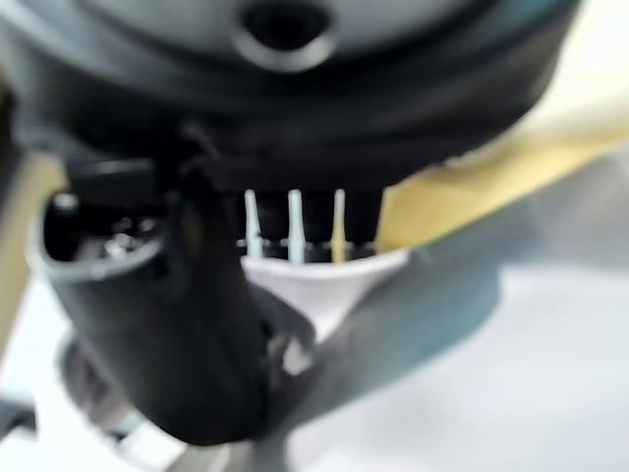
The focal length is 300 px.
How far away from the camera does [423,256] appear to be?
0.121 meters

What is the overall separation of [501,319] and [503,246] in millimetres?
30

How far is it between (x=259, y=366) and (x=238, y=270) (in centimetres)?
3.2

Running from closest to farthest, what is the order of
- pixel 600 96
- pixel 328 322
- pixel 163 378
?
pixel 163 378 < pixel 328 322 < pixel 600 96

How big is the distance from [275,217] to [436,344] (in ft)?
0.247

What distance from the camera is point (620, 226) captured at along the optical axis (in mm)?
93

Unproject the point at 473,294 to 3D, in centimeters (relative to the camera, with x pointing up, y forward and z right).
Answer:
(-1.7, 9.6, 5.2)

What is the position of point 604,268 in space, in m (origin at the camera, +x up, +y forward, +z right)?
(-0.008, 0.086, 0.085)

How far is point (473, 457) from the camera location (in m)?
0.070

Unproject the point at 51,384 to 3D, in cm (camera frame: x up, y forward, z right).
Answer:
(-5.0, 10.4, -9.3)

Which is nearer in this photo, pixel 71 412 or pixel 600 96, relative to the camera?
pixel 71 412

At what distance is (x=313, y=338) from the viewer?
0.370 feet

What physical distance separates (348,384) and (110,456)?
0.274ft

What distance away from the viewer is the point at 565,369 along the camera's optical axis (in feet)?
0.241

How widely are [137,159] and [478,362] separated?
0.096 meters

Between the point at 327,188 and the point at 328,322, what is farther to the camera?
the point at 328,322

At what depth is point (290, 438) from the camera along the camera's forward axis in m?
0.088

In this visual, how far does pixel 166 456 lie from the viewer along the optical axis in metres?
0.105

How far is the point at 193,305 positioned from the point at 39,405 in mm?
94

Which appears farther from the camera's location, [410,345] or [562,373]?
[410,345]

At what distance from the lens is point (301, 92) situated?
0.144 ft

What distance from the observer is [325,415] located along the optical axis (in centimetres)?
8.7

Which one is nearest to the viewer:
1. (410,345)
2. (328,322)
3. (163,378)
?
(163,378)
